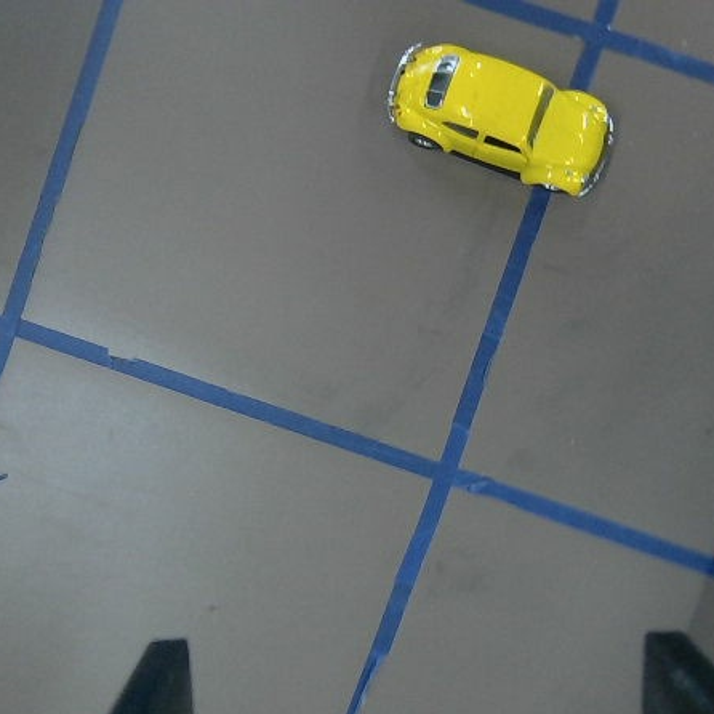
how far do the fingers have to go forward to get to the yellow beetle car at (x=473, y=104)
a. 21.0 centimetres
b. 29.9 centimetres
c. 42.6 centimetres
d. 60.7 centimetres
a. 21.0 centimetres
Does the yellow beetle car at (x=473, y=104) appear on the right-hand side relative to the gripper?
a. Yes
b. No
a. Yes
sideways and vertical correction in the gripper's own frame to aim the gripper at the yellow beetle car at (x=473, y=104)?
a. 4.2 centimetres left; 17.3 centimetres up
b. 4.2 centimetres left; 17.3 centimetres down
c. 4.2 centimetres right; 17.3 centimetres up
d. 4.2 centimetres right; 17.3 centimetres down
c. 4.2 centimetres right; 17.3 centimetres up
